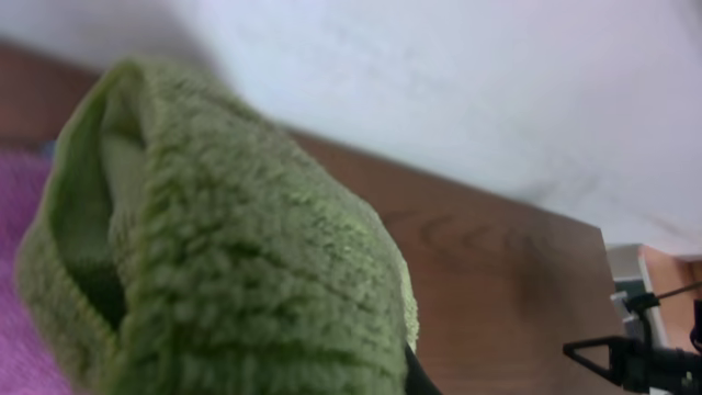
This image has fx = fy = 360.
In this image, the depth of the spot at (521, 326) is roughly 66.2 cm.
In this image, the depth of the spot at (236, 86) is roughly 41.4 cm.
In this image, the depth of the spot at (467, 250) is roughly 62.5 cm.
In this image, the depth of the spot at (642, 219) is roughly 97.4 cm.
In this image, the depth of the spot at (554, 327) is roughly 73.5 cm.
In this image, the depth of the spot at (632, 376) is roughly 46.5 cm.
The photo places the spot at (658, 166) at a depth of 64.4 cm.
The spot at (236, 86) and the spot at (521, 326) sit about 63.4 cm from each other.
